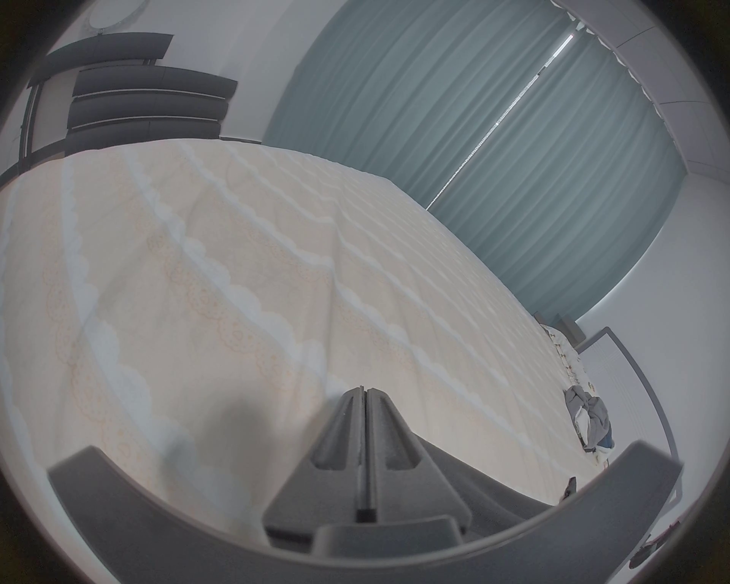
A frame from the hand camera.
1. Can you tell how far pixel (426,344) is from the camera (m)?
0.19
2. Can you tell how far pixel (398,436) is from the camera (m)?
0.06
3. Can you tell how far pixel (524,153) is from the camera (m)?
0.92
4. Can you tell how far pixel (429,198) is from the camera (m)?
1.33
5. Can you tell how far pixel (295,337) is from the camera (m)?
0.12
